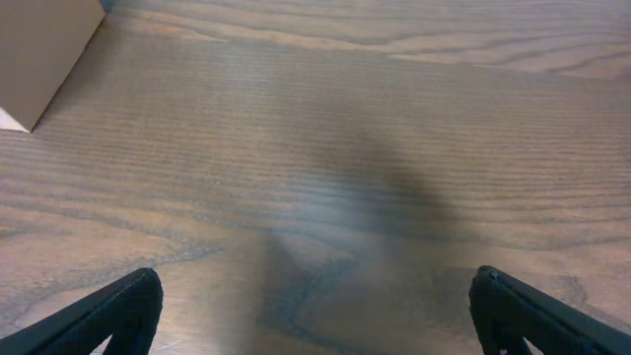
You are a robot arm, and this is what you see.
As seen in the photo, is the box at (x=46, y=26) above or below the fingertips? above
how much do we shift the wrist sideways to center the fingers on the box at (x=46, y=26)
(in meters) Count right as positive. -0.190
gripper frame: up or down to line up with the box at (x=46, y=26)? up
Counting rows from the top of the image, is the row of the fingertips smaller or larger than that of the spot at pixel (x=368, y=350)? smaller
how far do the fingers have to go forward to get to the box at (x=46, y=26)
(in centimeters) 17.6
